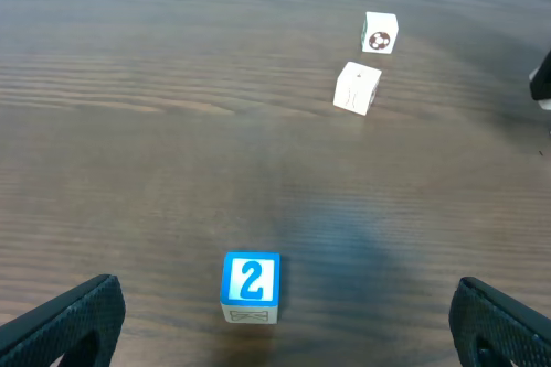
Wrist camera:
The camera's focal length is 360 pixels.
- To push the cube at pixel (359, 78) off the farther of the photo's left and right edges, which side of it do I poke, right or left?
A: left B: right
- B
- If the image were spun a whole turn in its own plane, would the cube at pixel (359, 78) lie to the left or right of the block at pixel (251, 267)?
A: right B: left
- A
